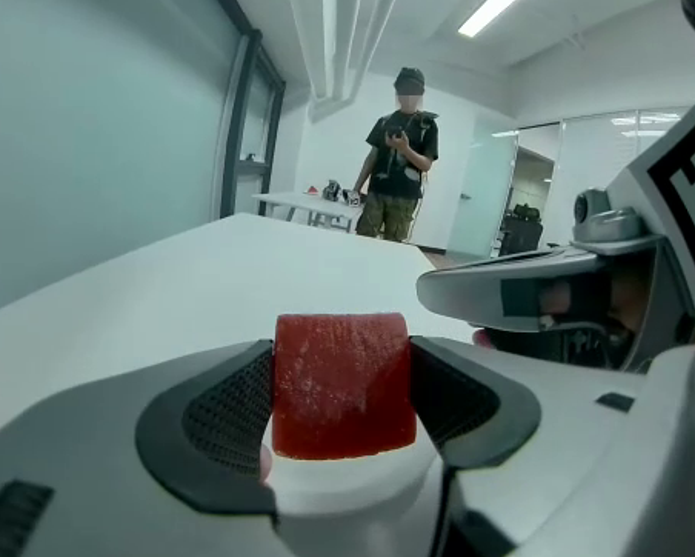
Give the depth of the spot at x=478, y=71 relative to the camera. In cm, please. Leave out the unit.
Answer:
249.9
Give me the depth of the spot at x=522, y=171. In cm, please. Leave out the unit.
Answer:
312.6
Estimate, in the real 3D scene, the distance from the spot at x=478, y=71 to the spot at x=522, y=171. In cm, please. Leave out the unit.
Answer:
182.9
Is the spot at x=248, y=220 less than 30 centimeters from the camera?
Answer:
No.
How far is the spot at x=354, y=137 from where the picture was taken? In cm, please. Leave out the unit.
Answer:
290.7
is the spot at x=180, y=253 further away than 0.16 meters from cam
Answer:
Yes.
